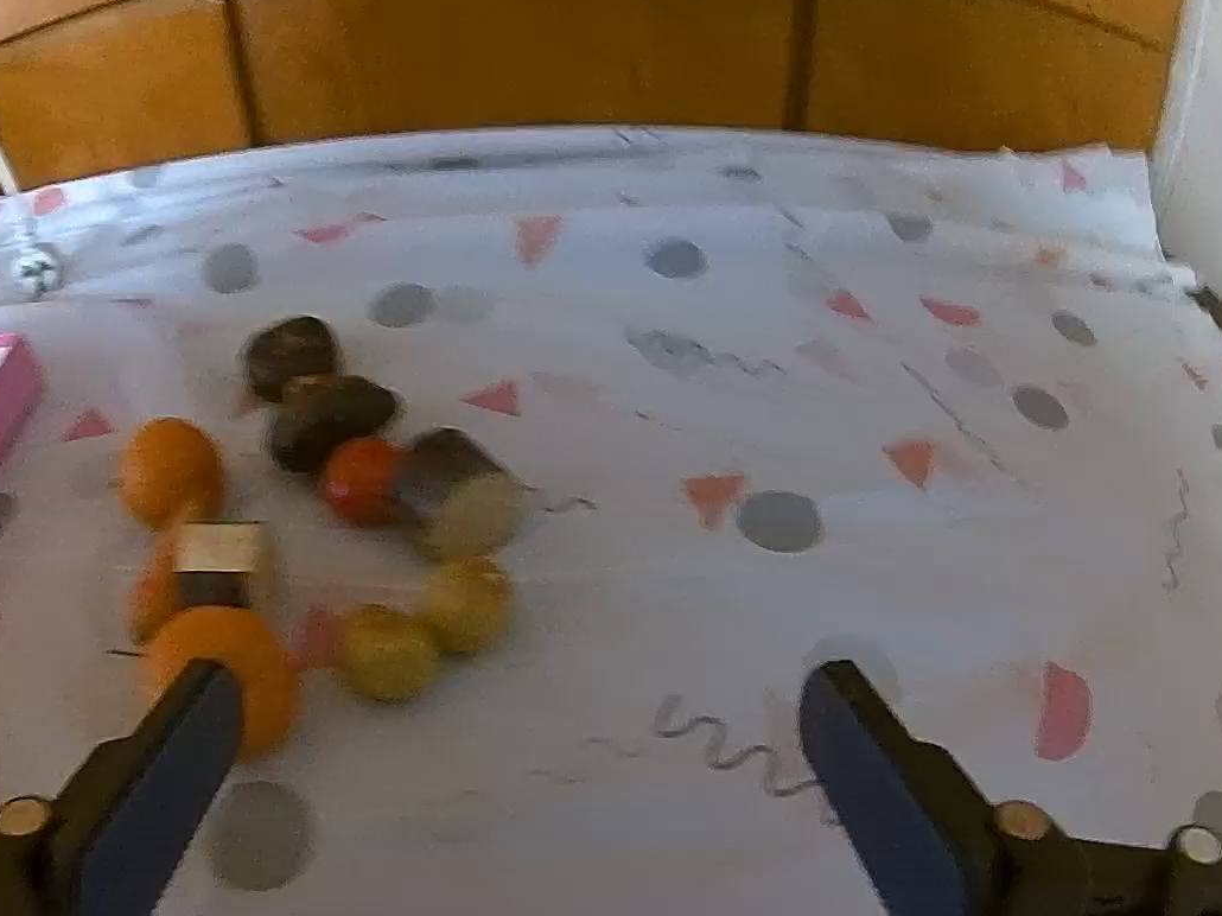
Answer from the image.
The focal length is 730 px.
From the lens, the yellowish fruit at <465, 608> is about 19 centimetres away.
